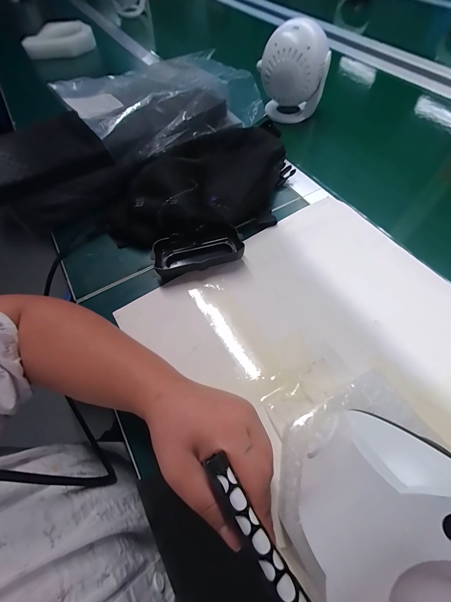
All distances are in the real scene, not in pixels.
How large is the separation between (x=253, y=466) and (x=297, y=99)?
568mm

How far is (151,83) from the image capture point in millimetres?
425

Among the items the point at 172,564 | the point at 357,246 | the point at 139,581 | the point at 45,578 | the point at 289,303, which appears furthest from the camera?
the point at 357,246

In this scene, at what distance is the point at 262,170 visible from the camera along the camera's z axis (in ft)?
1.193

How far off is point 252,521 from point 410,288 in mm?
299

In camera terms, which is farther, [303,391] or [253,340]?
[253,340]

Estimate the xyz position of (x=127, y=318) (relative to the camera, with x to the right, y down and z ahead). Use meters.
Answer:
(-0.114, 0.021, 0.307)

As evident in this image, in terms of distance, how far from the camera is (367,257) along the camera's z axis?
13.32 inches

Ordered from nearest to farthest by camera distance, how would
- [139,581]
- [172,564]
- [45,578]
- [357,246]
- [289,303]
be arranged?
[45,578]
[139,581]
[172,564]
[289,303]
[357,246]

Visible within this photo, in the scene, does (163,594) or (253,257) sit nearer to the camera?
(163,594)

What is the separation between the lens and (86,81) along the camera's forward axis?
39.6cm

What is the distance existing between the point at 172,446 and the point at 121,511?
109 millimetres

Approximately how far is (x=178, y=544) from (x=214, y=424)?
0.147m

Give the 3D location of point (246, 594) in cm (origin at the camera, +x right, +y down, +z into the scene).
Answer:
(1.6, 22.6, 20.3)

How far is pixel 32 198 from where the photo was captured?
1.066 feet

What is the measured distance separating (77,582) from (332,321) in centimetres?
29.6

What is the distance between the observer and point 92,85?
1.312ft

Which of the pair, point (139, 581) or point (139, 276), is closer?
point (139, 581)

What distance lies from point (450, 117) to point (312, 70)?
276 mm

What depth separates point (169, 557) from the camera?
0.735 feet

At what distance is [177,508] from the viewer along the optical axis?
0.780ft

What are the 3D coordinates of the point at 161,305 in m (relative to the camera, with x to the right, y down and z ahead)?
(-0.078, 0.005, 0.317)

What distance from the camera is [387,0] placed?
2.821 feet
